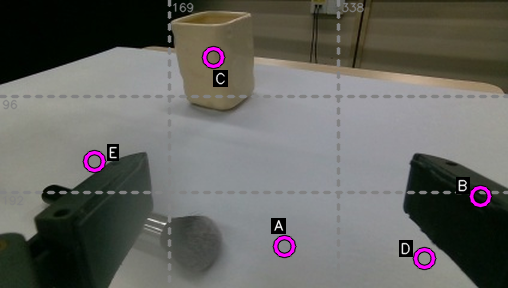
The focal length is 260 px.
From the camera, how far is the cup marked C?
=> 29.9 centimetres
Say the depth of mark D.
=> 16.9 centimetres
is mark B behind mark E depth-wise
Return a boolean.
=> false
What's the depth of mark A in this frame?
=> 18.2 centimetres
